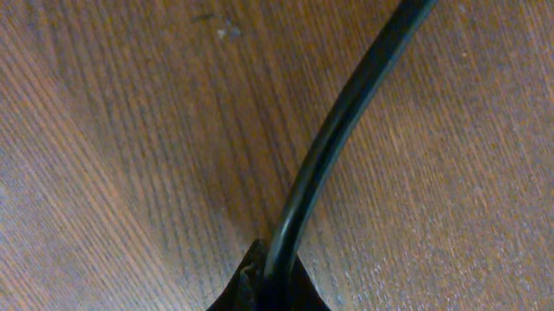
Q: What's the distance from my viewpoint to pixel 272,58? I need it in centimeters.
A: Pixel 272,58 has a depth from the camera of 8.8cm.
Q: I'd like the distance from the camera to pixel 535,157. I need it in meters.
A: Relative to the camera, pixel 535,157 sits at a depth of 0.099m.
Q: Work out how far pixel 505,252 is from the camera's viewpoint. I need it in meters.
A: In camera coordinates, pixel 505,252 has a depth of 0.104m.
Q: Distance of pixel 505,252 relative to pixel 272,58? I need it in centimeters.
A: Pixel 272,58 and pixel 505,252 sit about 11.1cm from each other.
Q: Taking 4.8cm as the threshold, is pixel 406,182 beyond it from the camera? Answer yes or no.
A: yes
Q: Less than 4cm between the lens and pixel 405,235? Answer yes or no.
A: no
